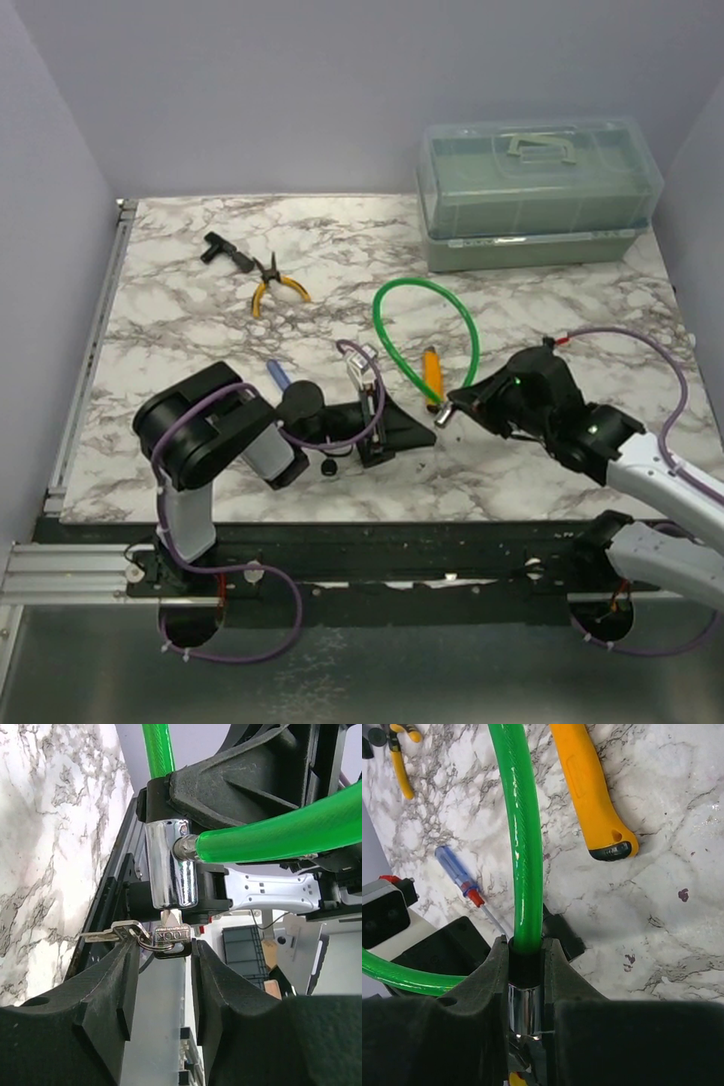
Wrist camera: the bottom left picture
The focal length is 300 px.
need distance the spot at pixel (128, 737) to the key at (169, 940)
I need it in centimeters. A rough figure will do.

Close to 55cm.

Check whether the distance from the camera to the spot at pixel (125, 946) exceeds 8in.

No

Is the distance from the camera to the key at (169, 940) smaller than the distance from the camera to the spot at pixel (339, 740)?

Yes

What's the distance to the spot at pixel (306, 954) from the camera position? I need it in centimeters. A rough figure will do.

I'd say 72cm.

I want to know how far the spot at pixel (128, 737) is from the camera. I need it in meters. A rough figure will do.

It's 0.56m away.

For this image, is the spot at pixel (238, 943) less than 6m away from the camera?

Yes

